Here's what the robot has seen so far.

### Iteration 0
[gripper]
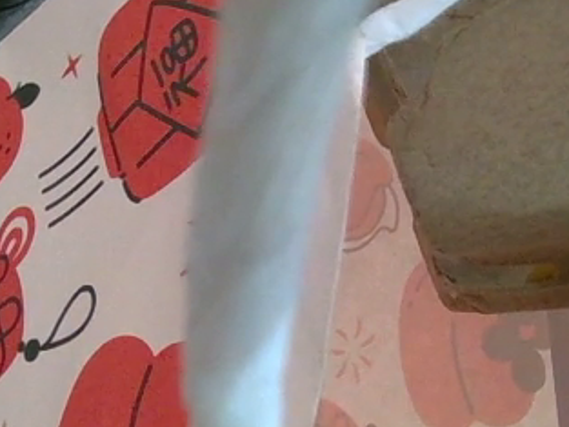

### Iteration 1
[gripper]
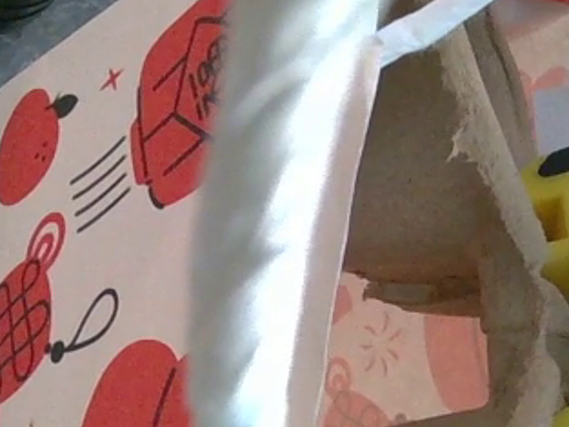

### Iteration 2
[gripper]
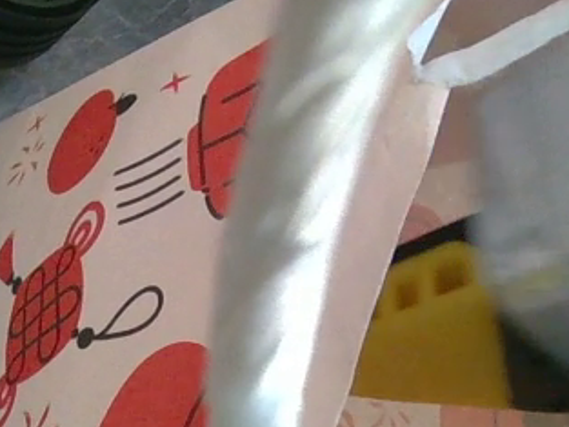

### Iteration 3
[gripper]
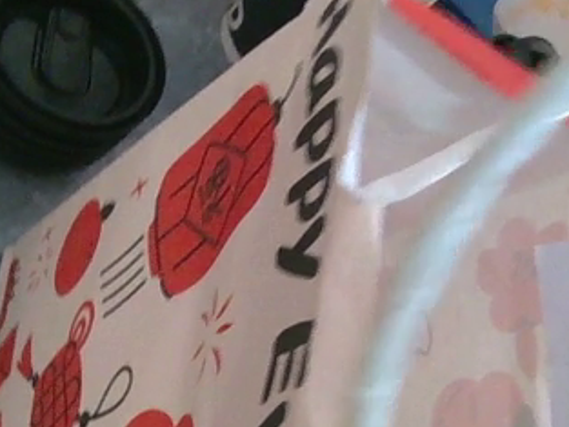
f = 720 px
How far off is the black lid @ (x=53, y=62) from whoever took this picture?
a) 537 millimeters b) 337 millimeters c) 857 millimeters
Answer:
b
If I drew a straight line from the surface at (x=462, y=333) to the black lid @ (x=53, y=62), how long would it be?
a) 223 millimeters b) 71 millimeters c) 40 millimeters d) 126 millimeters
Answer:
a
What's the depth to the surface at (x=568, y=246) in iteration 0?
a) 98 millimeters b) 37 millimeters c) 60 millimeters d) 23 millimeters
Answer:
a
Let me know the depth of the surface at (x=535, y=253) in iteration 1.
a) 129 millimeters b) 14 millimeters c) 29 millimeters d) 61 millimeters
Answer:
a
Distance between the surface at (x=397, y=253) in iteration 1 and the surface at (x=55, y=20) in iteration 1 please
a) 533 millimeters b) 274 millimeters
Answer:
b
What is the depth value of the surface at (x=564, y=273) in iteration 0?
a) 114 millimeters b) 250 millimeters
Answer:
a
